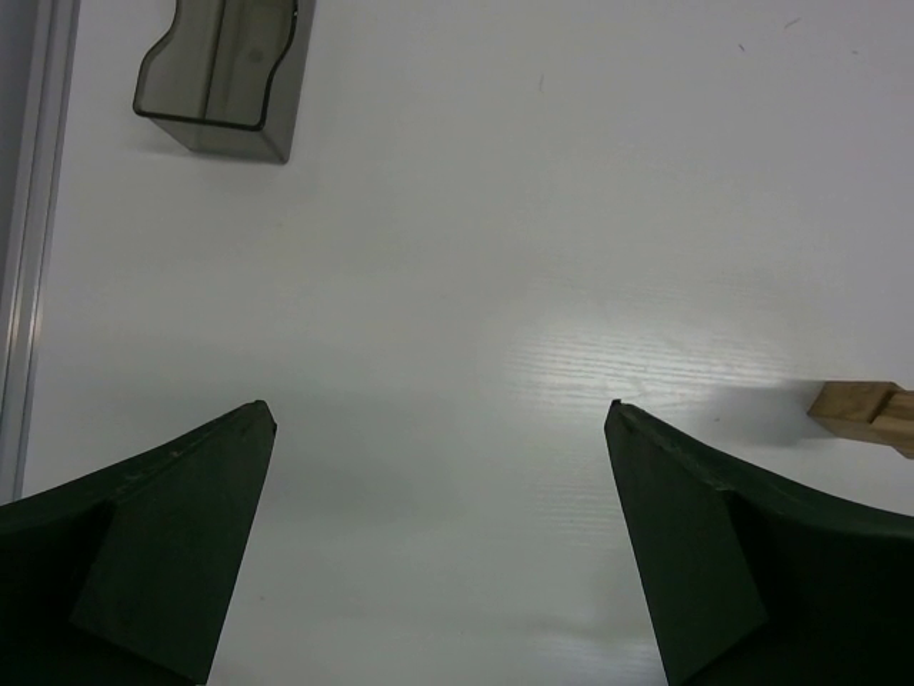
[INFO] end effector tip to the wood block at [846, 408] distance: 12.9 in
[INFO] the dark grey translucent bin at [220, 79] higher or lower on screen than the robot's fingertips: higher
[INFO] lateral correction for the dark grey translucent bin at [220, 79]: left
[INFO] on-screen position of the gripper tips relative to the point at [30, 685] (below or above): above
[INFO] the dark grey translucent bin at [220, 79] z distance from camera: 15.5 in
